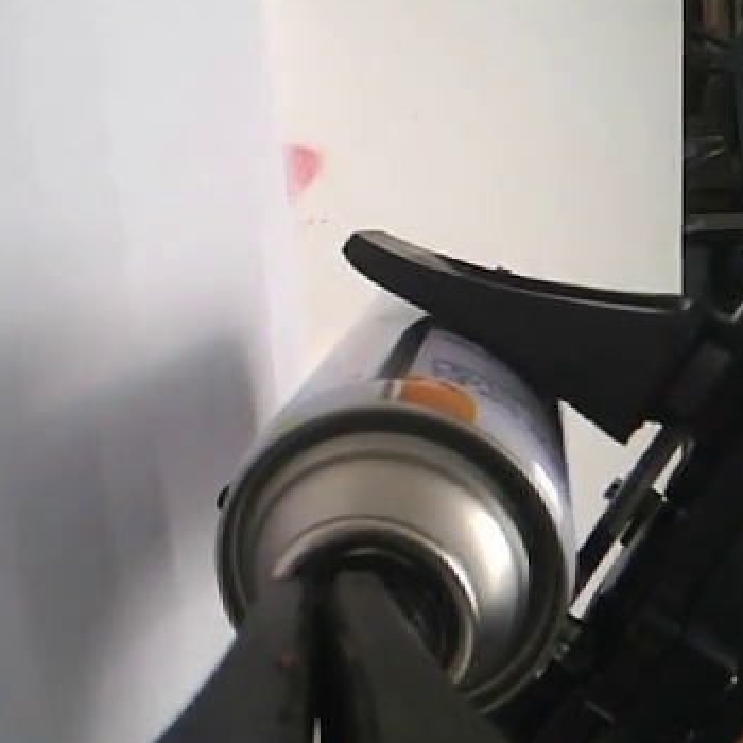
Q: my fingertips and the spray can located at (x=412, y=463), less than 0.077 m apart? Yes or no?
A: Yes.
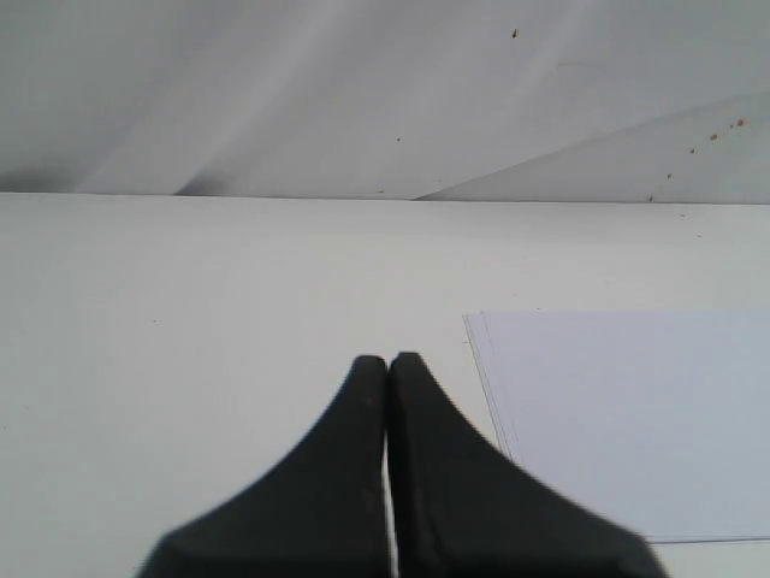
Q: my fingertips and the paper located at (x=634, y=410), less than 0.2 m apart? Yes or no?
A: No.
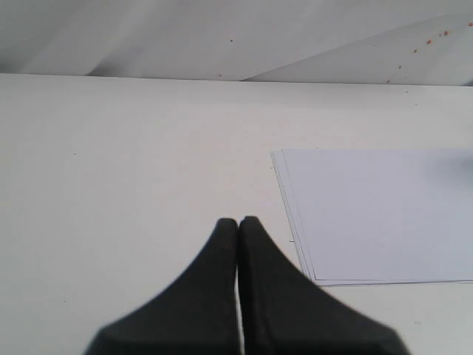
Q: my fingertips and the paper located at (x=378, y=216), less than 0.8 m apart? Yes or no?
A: Yes.
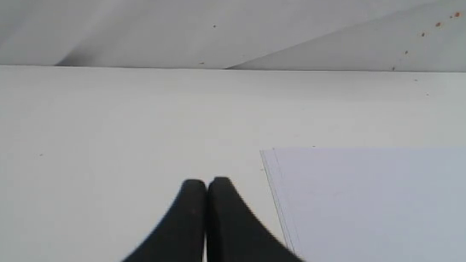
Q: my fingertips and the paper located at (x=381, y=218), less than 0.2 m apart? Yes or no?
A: No.
